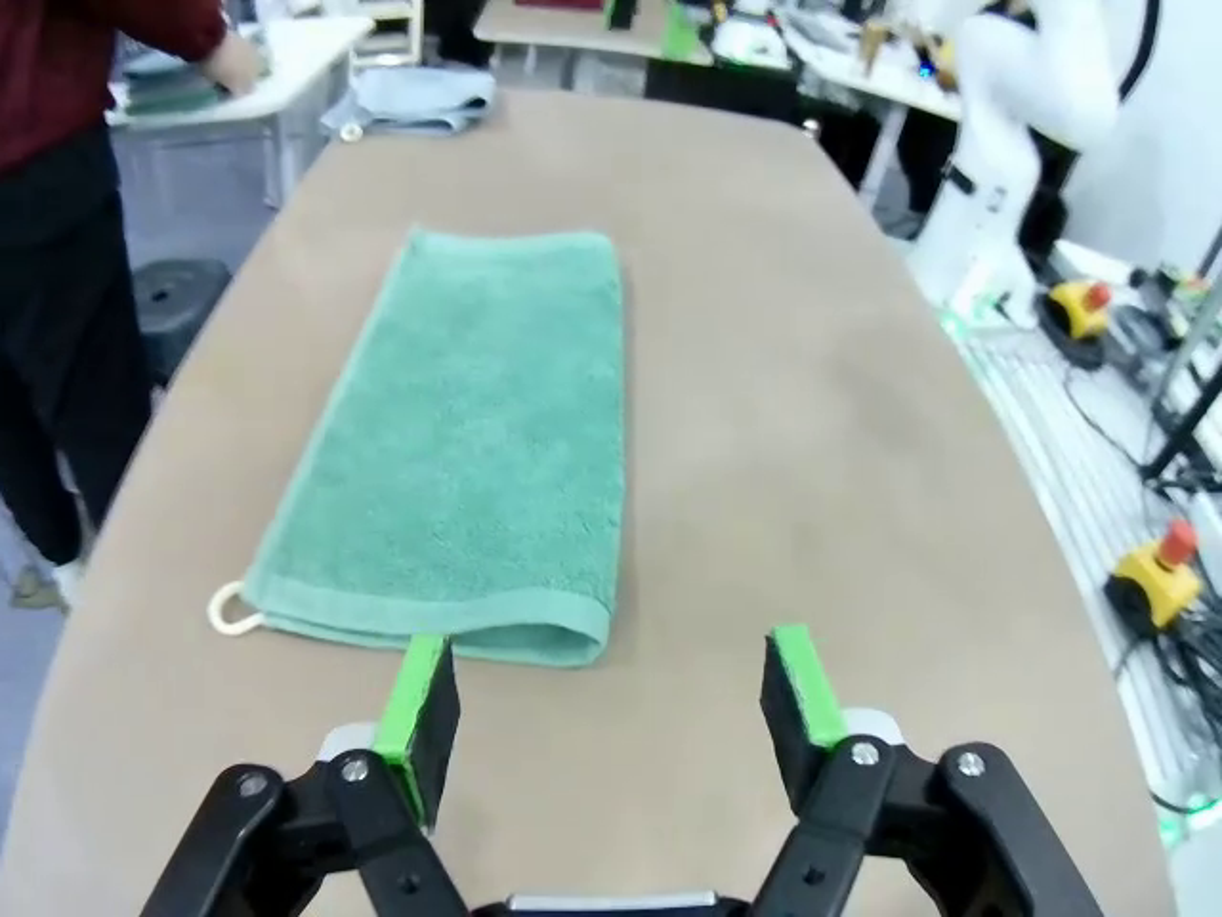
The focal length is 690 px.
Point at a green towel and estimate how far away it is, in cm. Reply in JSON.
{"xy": [451, 505], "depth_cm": 35.9}
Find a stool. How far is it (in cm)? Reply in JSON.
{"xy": [176, 291], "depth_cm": 118.5}
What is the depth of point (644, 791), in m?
0.275
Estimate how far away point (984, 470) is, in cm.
44.2
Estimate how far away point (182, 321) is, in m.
1.124
